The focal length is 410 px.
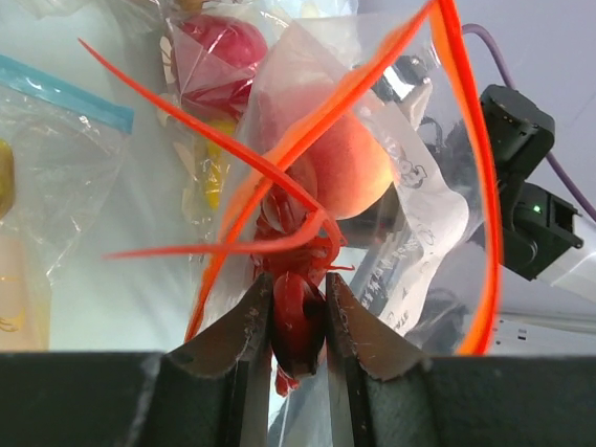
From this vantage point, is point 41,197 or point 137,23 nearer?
point 41,197

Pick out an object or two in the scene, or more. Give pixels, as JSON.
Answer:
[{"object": "peach-orange fruit", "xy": [349, 169]}]

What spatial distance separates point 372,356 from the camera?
0.246 feet

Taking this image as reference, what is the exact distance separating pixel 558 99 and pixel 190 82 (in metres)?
0.543

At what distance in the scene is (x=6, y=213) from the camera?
146 mm

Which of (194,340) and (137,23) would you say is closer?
(194,340)

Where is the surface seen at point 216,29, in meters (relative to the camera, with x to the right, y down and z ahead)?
(-0.055, -0.130, 0.275)

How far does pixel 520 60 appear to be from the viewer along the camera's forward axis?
567mm

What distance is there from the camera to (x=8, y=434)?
3.0 centimetres

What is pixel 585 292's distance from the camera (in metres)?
0.372

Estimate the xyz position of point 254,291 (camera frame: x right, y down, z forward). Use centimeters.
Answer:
(-1.3, 2.0, 12.1)

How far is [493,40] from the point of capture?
1.844 feet

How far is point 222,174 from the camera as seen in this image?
313mm

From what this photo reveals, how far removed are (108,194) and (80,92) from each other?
0.060 m

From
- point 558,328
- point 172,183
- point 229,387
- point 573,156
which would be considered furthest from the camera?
point 558,328

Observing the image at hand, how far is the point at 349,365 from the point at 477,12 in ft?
2.054

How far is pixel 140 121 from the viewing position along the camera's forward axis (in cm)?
27.2

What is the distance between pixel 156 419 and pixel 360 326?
0.202ft
